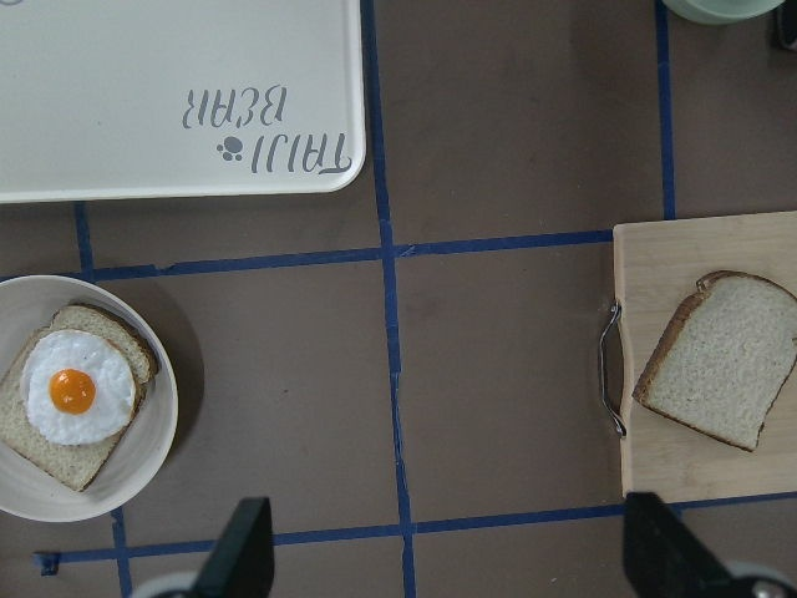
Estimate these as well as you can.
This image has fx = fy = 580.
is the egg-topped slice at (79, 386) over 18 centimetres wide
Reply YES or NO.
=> NO
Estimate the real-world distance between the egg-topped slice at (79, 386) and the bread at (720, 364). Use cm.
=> 50.8 centimetres
